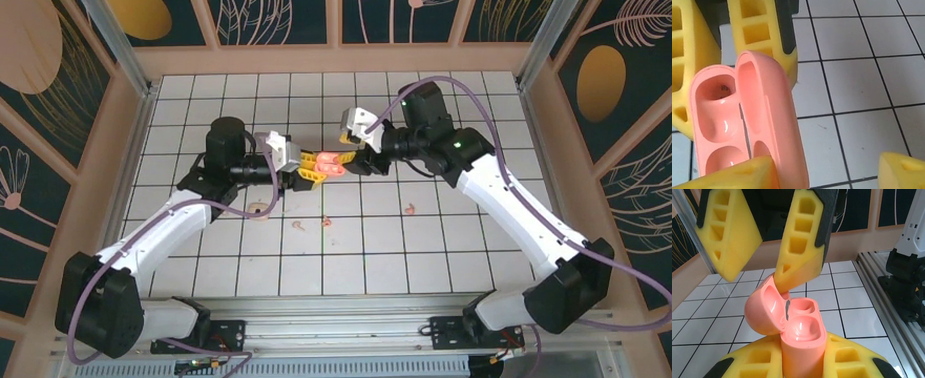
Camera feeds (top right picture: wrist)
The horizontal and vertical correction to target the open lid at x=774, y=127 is 0.02 metres to the left and 0.02 metres up.
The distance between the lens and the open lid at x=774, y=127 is 0.08 metres.
